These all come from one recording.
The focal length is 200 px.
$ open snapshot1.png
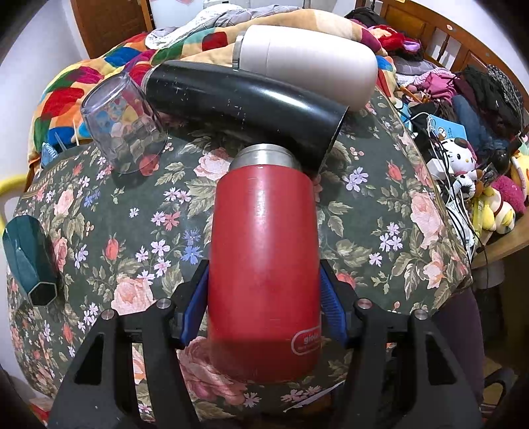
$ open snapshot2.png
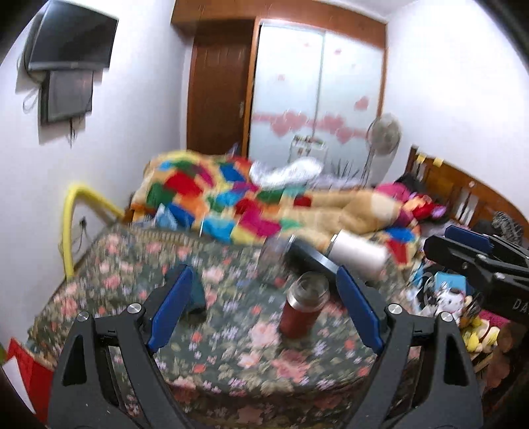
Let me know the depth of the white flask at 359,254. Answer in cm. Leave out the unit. 41.5
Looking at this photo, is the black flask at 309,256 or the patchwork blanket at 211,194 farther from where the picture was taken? patchwork blanket
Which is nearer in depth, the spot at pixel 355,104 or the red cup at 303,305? red cup at 303,305
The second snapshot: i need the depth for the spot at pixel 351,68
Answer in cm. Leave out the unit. 173.0
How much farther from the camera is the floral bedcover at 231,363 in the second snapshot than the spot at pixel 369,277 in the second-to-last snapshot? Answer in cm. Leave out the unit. 12.6
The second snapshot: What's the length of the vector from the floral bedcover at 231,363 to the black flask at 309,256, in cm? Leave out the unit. 26.9
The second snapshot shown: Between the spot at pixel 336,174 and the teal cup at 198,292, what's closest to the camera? teal cup at 198,292
